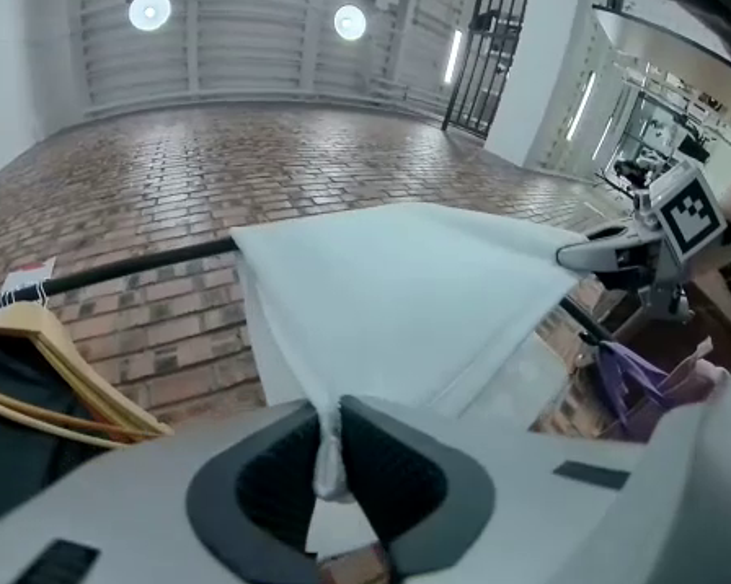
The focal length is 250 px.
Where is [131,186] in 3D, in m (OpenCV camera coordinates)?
(-0.953, -0.426, 0.689)

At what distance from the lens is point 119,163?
81.6 cm

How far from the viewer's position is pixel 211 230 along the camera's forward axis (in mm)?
620

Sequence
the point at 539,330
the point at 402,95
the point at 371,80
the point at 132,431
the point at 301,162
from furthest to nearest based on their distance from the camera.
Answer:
the point at 402,95 → the point at 371,80 → the point at 301,162 → the point at 539,330 → the point at 132,431

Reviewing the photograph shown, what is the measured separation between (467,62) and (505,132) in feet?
5.05

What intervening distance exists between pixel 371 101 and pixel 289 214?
4.64m

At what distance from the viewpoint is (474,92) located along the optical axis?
3.07 m

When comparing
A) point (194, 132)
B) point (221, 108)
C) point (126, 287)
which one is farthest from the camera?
point (221, 108)

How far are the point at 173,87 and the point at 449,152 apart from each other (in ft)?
12.70

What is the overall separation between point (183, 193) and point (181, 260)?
0.69 m

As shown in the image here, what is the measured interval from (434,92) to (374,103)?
6.247 feet

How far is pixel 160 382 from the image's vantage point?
328 mm

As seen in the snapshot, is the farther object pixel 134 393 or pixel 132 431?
pixel 134 393

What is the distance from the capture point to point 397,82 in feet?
13.47

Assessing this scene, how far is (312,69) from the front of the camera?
319.9cm

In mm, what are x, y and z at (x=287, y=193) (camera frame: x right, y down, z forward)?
(-292, -380, 866)

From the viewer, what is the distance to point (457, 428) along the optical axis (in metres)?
0.08

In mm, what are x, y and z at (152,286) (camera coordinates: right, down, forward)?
(-487, -5, 445)

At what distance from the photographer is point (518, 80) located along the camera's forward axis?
227.9cm

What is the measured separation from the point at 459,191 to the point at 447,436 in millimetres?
1476

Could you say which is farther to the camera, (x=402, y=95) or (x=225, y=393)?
(x=402, y=95)

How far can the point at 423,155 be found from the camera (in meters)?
1.76

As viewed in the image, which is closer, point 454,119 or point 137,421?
point 137,421
